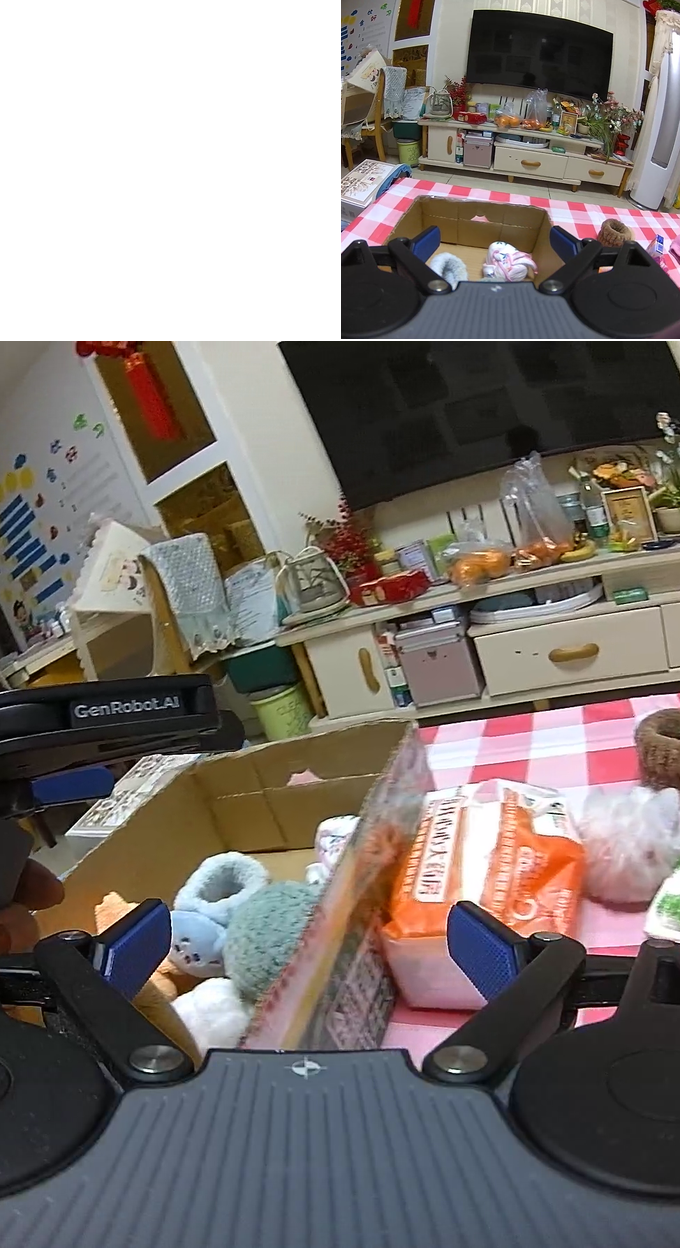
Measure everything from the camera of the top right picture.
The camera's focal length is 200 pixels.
1. Guess how far the open cardboard box located at (481,227) is from the lens.
0.29 metres
2. What depth would a depth sensor at the camera report for the pale blue fuzzy bootie located at (449,266)?
0.22 metres
3. distance from camera to the surface at (542,156)?
1.32 metres
4. Measure how far the surface at (481,22) and the pale blue fuzzy bootie located at (449,266) are from each other.
1.60 metres
5. Find the distance between the surface at (580,44) and the camera.
1.21 metres
6. Depth of the surface at (526,199) from the viewer?
0.48 metres
7. What's the z-distance of the surface at (625,206) from the camera?
1.32 metres
8. Is the surface at (481,22) less than 2.1 metres out from the lens? Yes or no?
yes
